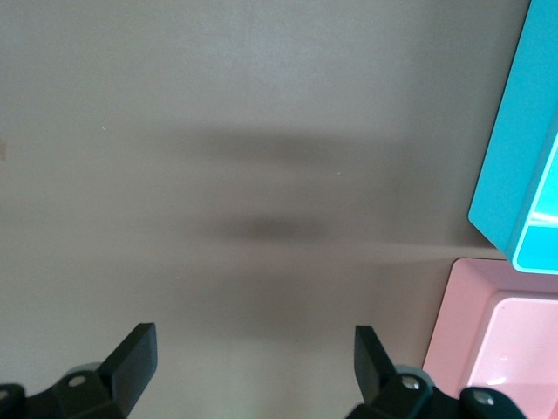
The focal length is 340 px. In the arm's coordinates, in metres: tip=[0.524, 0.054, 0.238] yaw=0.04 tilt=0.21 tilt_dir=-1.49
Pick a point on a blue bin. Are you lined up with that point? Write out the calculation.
Blue bin: pixel (514, 207)
Going straight down, the gripper lands at: (267, 195)
Offset right in the image ≈ 0.239 m
Offset up in the image ≈ 0.008 m, after correcting for the viewing angle (in raw pixels, the point is below the landing spot)
Image right, in the arm's axes = (cos(yaw), sin(yaw)) = (cos(0.04), sin(0.04)) = (0.999, 0.040)
Image up, in the arm's axes = (-sin(yaw), cos(yaw)) = (-0.040, 0.999)
Move = offset right · image right + offset up · image up = 0.239 · (0.999, 0.040) + 0.008 · (-0.040, 0.999) = (0.238, 0.018) m
Goal = tip + move = (0.524, 0.054) + (0.238, 0.018) = (0.762, 0.072) m
Length of the move = √(0.238² + 0.018²) = 0.239 m
Lined up (within 0.02 m)? 0.239 ≥ 0.02, so no
